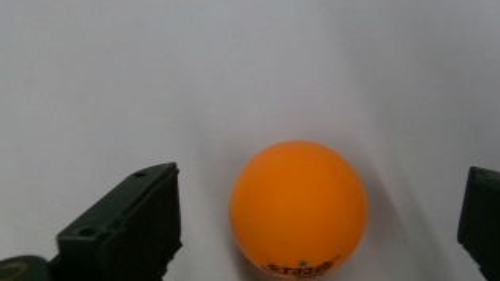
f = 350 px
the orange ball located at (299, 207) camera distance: 0.087 m
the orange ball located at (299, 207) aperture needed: 0.038 m
